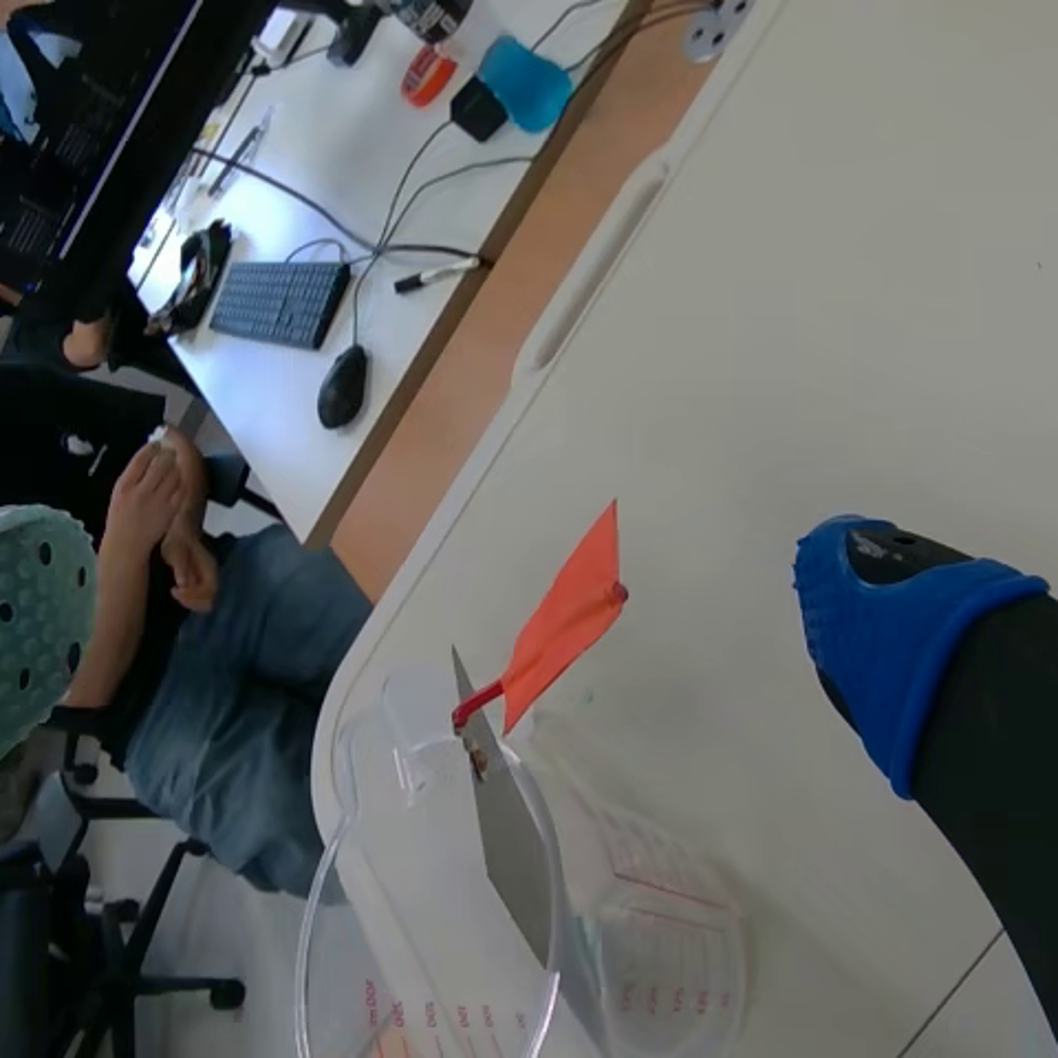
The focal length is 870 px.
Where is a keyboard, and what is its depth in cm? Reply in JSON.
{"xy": [272, 303], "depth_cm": 118.6}
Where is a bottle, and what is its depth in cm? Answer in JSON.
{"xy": [461, 31], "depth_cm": 79.4}
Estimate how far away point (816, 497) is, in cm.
26.7
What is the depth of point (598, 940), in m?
0.178
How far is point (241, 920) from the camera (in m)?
1.949
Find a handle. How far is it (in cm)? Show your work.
Position in the image: (642, 186)
Endpoints: (524, 378), (664, 153)
Size in the image = sqrt((664 - 524)^2 + (378 - 153)^2) = 265 px
Actual size: about 11.7 cm
Distance = focal length * actual size / size in the image = 870 * 11.7 / 265 = 38.4 cm
